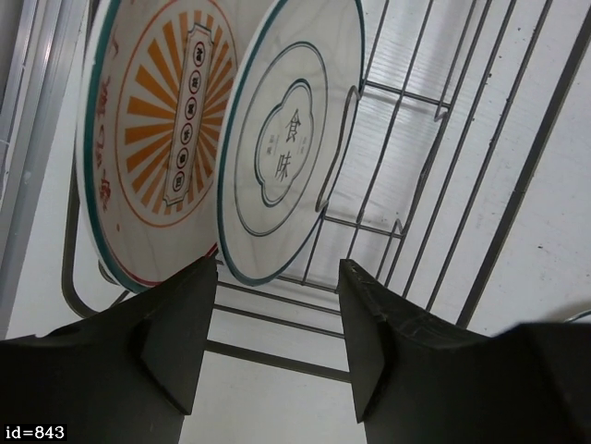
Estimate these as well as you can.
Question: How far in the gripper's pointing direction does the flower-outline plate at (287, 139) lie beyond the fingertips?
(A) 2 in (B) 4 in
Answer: (B) 4 in

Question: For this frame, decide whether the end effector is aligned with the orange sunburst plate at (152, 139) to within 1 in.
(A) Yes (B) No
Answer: (B) No

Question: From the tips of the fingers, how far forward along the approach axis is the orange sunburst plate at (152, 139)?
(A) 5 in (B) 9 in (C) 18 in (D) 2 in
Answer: (D) 2 in

